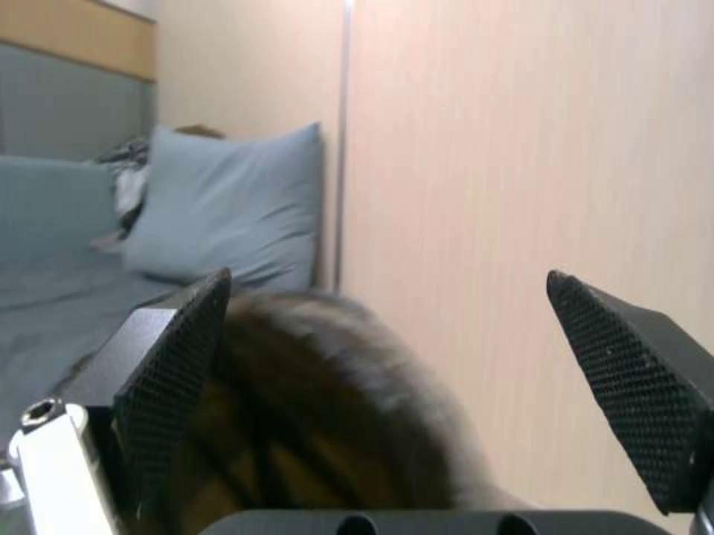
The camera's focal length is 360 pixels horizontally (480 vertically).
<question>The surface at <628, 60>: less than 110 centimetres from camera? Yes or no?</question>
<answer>yes</answer>
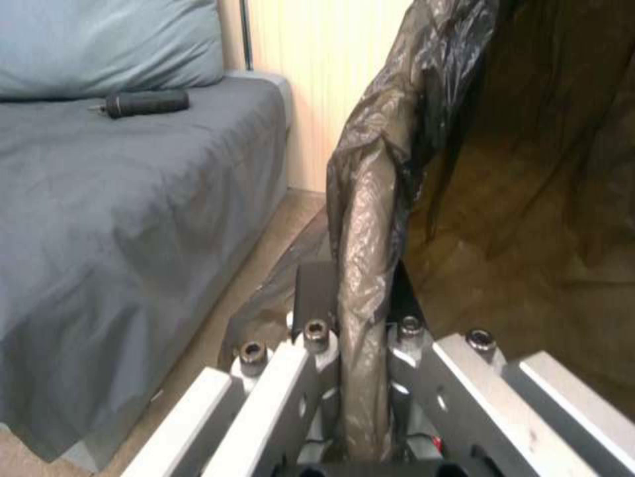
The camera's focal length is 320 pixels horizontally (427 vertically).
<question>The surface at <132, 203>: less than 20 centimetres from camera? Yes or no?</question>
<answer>no</answer>
